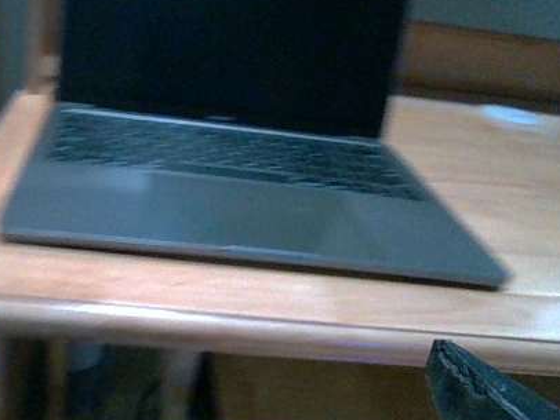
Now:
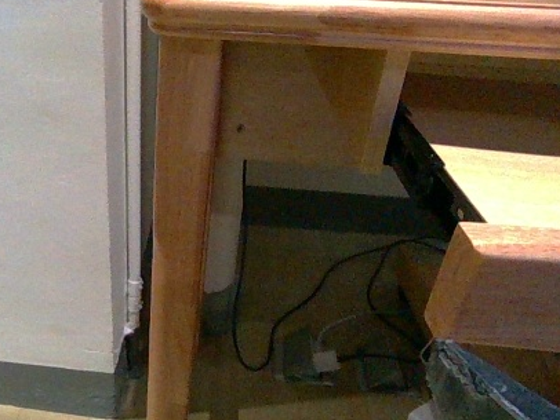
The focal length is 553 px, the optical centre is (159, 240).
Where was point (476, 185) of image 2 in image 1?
out of view
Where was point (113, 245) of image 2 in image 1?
out of view
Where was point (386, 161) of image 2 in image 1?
[188, 419]
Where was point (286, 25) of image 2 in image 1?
[60, 334]
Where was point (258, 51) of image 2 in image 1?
hidden
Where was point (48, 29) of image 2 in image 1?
out of view
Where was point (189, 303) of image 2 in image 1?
out of view
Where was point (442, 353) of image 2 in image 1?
on the gripper
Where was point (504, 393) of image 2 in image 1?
on the gripper
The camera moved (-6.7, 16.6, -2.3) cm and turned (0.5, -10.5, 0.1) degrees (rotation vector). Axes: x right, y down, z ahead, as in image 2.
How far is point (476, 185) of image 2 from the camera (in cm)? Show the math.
Same point in image 1: out of view, so can't triangulate
Depth: about 28.0 cm
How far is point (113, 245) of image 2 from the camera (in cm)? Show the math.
Same point in image 1: out of view, so can't triangulate
Depth: about 80.5 cm
